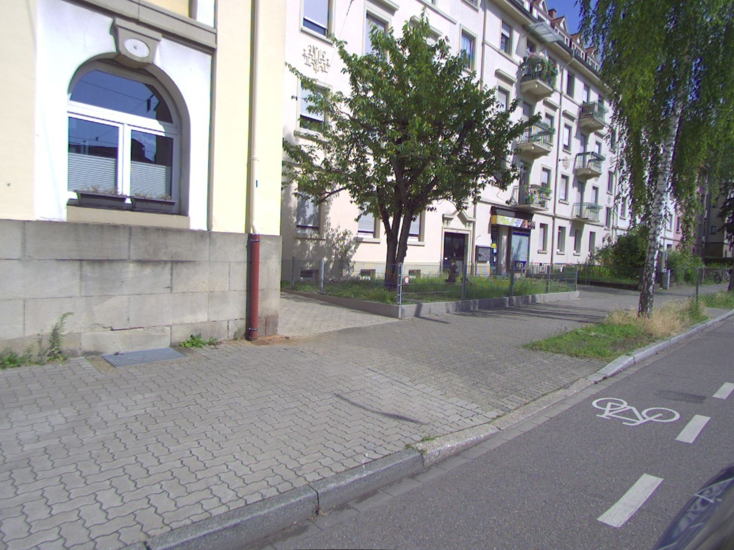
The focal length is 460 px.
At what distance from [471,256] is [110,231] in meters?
19.2

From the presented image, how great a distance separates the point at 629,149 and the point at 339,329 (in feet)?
28.2

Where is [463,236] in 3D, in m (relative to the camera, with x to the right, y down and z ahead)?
(4.71, -1.83, 22.63)

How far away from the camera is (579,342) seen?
7993mm

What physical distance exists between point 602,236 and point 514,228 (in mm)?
14409

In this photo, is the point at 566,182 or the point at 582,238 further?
the point at 582,238

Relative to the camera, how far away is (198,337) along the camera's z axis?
6.21 m

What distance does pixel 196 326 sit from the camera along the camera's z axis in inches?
244

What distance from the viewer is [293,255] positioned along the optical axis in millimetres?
12135

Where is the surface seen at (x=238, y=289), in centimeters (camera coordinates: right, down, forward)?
(-191, 20, 663)

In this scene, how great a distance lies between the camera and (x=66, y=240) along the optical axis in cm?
498

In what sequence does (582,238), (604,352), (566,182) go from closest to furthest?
1. (604,352)
2. (566,182)
3. (582,238)

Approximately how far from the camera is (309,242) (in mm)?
15299

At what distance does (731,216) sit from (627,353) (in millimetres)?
74641

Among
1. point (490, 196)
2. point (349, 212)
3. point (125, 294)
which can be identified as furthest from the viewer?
point (490, 196)

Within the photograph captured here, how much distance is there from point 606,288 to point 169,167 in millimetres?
20890

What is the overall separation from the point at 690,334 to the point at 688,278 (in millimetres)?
23727

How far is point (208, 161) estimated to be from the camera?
6340 millimetres

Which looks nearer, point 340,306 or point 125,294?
point 125,294

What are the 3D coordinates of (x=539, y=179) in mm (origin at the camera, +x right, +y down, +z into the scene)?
(10100, -5413, 27250)

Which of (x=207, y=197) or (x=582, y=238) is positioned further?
(x=582, y=238)

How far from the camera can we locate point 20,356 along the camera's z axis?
473 cm

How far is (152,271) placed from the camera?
224 inches
